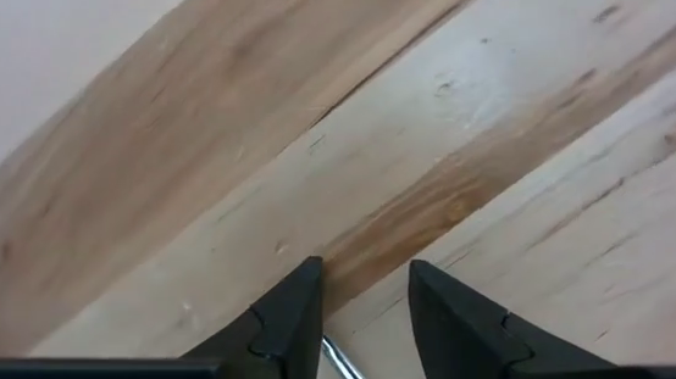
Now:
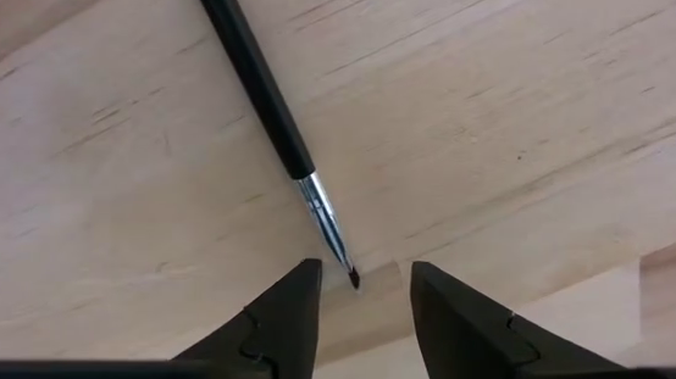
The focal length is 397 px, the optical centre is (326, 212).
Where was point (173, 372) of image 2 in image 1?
on the gripper
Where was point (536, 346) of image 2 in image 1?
on the gripper
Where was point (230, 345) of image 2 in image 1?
on the gripper
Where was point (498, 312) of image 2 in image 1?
on the gripper
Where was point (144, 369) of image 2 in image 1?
on the gripper
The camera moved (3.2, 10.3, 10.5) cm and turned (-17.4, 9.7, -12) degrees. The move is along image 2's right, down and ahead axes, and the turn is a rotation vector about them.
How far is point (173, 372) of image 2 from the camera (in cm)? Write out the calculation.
In image 1: it moves with the camera, so can't triangulate
Depth by eye ~ 3.5 cm
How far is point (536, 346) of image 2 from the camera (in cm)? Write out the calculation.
In image 1: it moves with the camera, so can't triangulate
Depth by eye ~ 6.0 cm
